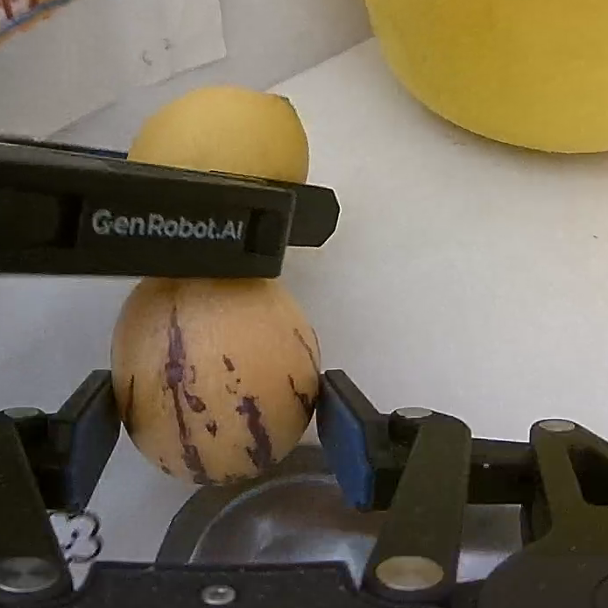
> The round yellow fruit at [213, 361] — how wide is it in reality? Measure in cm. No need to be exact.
4 centimetres
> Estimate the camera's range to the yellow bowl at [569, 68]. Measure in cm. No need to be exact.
20 centimetres
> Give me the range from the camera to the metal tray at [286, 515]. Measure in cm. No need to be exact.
16 centimetres
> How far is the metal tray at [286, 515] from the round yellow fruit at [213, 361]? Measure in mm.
70 millimetres
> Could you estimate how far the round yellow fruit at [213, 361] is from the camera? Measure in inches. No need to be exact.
5 inches
